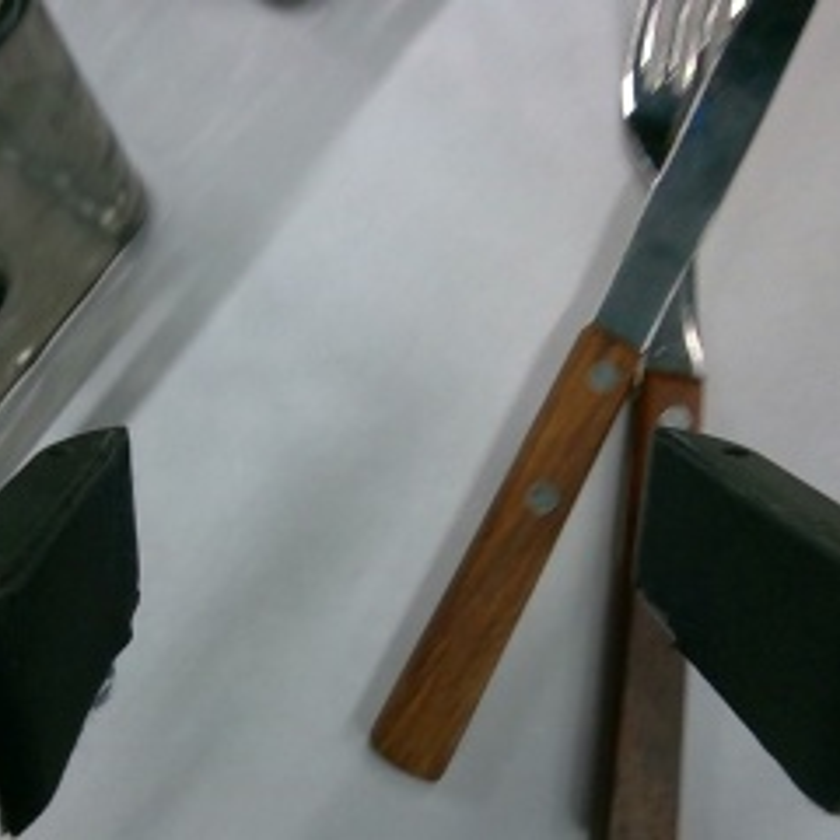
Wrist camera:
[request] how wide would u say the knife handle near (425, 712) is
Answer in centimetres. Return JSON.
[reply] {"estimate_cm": 1.4}
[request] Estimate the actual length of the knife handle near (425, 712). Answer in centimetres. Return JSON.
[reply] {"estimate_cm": 9.7}
